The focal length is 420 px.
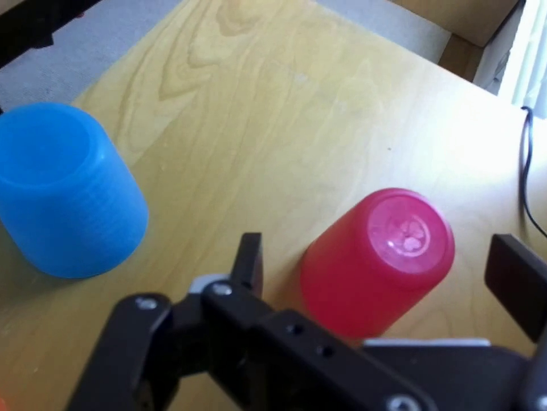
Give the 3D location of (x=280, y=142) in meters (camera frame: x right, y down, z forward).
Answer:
(0.005, -0.048, 0.321)

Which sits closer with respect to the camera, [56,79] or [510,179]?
[510,179]

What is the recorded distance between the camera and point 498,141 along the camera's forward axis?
35.8 centimetres

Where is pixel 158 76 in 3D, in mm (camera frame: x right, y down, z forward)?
(-89, -100, 330)

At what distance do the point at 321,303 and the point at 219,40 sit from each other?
0.775 ft

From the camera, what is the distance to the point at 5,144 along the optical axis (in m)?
0.195

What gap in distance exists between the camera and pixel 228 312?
106mm

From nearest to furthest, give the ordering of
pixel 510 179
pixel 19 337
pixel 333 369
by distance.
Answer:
pixel 333 369 < pixel 19 337 < pixel 510 179

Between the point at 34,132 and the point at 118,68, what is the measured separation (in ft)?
0.475

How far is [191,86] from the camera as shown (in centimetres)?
33.1

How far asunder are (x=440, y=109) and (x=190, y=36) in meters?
0.224

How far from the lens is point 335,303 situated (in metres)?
0.238

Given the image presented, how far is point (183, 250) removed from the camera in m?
0.272

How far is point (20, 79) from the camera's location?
121.0cm

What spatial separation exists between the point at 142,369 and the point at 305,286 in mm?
186

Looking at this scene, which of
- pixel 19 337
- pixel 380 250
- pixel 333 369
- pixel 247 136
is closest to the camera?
pixel 333 369

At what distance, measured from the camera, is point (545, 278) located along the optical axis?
122 millimetres

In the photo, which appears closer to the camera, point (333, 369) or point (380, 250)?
point (333, 369)

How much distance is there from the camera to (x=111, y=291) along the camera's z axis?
0.835ft

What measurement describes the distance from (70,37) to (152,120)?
1.209 meters

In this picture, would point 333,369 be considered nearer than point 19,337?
Yes

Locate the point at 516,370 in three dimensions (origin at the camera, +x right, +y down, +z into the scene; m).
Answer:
(0.050, 0.034, 0.084)

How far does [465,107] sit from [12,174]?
1.139 feet
